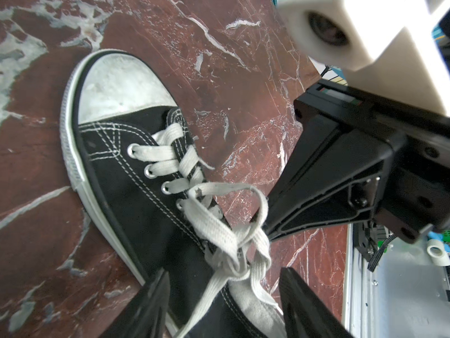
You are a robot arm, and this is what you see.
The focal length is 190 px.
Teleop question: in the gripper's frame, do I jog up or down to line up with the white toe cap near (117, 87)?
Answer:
The gripper should go up.
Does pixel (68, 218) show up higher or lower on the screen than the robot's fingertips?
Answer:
In the picture, pixel (68, 218) appears higher than the robot's fingertips.
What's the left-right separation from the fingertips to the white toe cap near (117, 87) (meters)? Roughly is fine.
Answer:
Approximately 0.07 m to the left.
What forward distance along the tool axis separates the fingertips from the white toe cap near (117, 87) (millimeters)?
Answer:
77 mm ahead.
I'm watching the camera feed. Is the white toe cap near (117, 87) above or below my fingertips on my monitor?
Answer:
In the image, the white toe cap near (117, 87) is above the fingertips.
